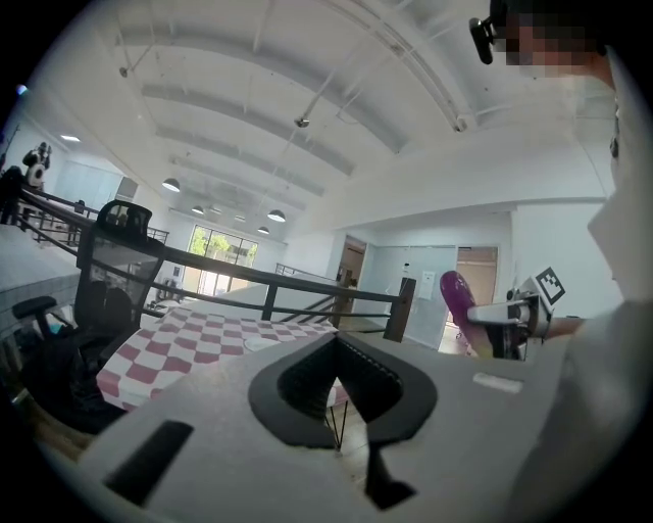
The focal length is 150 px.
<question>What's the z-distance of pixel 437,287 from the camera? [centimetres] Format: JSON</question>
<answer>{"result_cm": 319.7}</answer>
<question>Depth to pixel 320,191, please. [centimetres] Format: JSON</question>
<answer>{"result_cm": 475.7}</answer>
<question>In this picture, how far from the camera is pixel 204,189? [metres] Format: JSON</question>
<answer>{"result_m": 4.981}</answer>
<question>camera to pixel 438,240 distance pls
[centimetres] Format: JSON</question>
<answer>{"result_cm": 317.5}</answer>
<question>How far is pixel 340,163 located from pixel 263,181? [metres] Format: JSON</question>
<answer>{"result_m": 2.709}</answer>
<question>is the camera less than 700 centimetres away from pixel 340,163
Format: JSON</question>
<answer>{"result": true}</answer>
